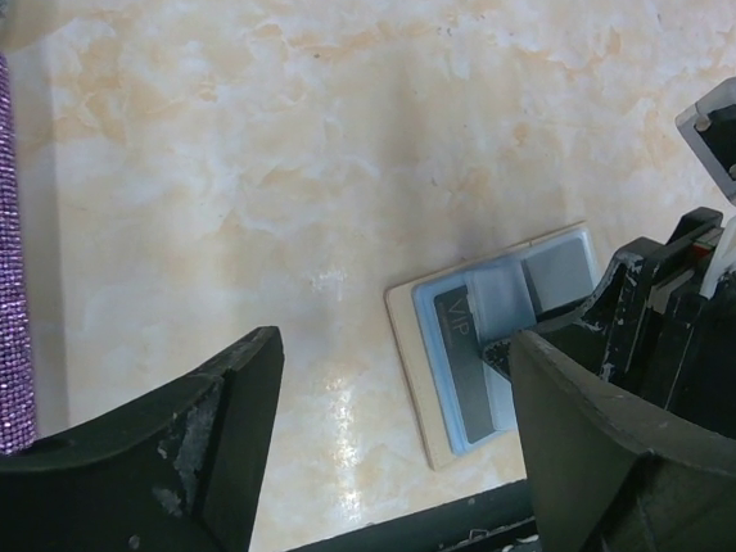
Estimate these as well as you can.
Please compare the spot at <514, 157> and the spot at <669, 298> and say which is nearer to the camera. The spot at <669, 298>, I think.
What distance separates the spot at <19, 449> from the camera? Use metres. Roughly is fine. Maybe 0.20 m.
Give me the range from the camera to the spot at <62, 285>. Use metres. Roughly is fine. About 0.23 m from the camera.
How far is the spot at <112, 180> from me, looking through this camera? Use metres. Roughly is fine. The camera is 0.24 m from the spot at <112, 180>.
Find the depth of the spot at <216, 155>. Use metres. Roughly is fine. About 0.26 m.
